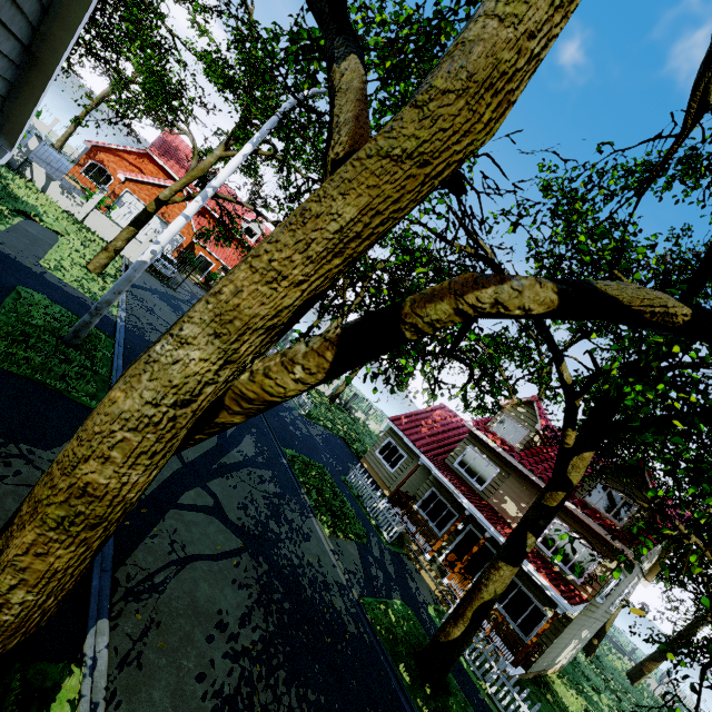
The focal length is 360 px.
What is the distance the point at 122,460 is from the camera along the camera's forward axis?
1987 mm

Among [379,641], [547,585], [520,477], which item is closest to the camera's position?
[379,641]

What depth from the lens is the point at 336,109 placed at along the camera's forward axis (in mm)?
2533

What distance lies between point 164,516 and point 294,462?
26.4 ft

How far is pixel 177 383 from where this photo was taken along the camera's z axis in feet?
6.36

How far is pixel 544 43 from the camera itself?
2045mm

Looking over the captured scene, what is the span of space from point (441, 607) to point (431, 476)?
21.7 ft

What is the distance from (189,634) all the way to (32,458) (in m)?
3.85

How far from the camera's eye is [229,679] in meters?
5.43

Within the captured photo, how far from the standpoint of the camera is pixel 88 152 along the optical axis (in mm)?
29453

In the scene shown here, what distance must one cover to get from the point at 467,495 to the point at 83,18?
17.9 meters

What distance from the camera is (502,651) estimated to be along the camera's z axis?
1313 centimetres

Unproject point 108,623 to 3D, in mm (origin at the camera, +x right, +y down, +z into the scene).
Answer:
(-3371, 3643, 4848)

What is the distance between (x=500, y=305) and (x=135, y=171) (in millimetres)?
38938

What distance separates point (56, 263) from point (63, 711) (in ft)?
46.3

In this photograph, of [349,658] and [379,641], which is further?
[379,641]

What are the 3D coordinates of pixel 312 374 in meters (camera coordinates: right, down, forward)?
(-0.28, 0.12, 2.28)

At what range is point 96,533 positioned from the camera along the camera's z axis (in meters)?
2.11

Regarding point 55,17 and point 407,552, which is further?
point 407,552

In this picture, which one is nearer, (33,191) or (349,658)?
(349,658)

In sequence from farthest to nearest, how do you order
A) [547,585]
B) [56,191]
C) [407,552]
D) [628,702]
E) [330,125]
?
[628,702] > [56,191] > [407,552] > [547,585] > [330,125]

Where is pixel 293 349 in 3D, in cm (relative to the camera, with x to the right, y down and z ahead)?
(-41, -4, 232)

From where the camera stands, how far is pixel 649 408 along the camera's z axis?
202 inches
